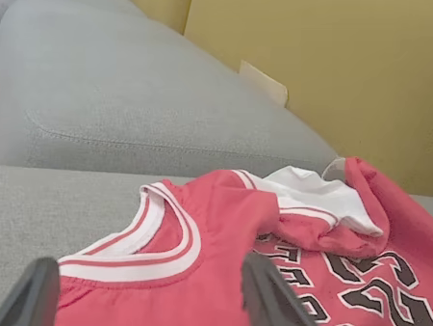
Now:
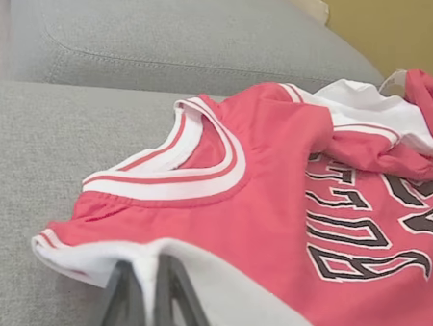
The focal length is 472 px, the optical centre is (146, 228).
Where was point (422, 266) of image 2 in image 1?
out of view
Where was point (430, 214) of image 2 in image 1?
[365, 290]
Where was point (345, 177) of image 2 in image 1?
[292, 256]
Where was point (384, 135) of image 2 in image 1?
[324, 218]
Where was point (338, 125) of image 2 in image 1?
[284, 208]
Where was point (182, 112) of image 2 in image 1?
[146, 196]
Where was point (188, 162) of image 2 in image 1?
[149, 245]
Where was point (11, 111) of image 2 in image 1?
out of view
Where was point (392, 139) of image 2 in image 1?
[330, 221]
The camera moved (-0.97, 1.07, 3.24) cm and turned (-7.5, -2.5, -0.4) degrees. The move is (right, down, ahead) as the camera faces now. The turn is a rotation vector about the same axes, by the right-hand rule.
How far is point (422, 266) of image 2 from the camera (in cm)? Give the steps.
In image 1: out of view, so can't triangulate
Estimated depth ≈ 24.1 cm
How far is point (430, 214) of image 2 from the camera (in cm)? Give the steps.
In image 1: (365, 290)
Lens distortion: small
Without the rotation = (365, 290) rotated by (7.5, 2.5, 0.4) degrees = (388, 230)
Shift in x = 388 - 430 = -42 px
Pixels from centre = 388 - 146 = 242 px
Depth = (focal length × move right - pixels from centre × move ahead) / shift = (472 × (-0.97) - 242 × 3.24) / (-42) = (-457.84 - 784.08) / (-42) = -1241.92 / (-42) = 29.6 cm
